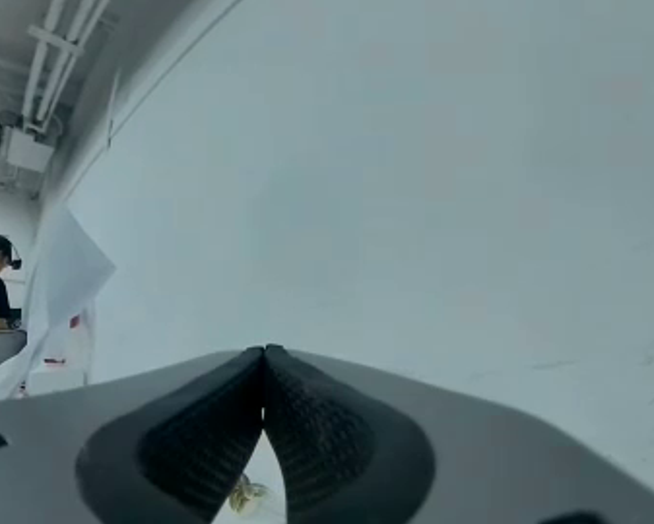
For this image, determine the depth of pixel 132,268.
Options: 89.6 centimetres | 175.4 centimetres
89.6 centimetres
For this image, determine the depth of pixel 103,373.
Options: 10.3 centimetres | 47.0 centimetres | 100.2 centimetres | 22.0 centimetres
100.2 centimetres
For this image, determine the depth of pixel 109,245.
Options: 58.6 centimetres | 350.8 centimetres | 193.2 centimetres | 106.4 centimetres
106.4 centimetres
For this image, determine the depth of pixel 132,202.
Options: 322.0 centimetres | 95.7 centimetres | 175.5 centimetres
95.7 centimetres
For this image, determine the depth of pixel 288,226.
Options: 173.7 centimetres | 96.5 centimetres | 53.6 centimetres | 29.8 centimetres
53.6 centimetres
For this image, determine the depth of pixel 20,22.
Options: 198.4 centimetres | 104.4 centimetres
104.4 centimetres
